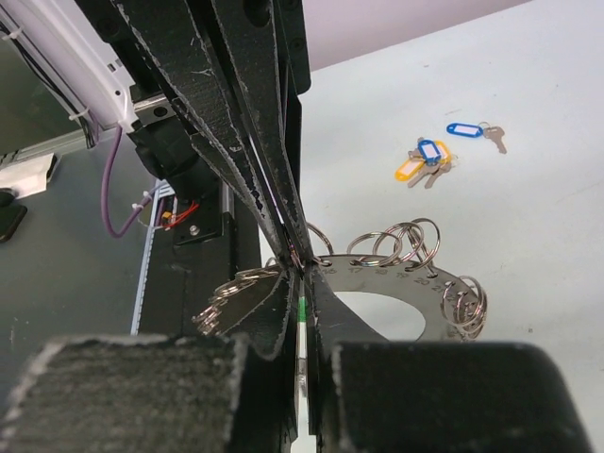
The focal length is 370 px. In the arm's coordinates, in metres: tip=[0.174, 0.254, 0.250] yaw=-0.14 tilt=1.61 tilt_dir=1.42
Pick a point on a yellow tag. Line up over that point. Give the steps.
Yellow tag: pixel (411, 165)
Where the gripper would land: (303, 270)
Error right in the picture ≈ 0.093 m
Error up in the picture ≈ 0.306 m
Picture right, in the arm's axes = (cos(yaw), sin(yaw)) = (cos(-0.14), sin(-0.14)) = (0.990, -0.140)
Picture up, in the arm's axes = (-sin(yaw), cos(yaw)) = (0.140, 0.990)
Move = error right * picture right + error up * picture up = 0.093 * (0.990, -0.140) + 0.306 * (0.140, 0.990) = (0.135, 0.290) m
Goal = tip + move = (0.174, 0.254) + (0.135, 0.290) = (0.309, 0.544) m
Length of the move = sqrt(0.135^2 + 0.290^2) = 0.320 m
Lined up already (within 0.02 m)? 0.320 >= 0.02, so no
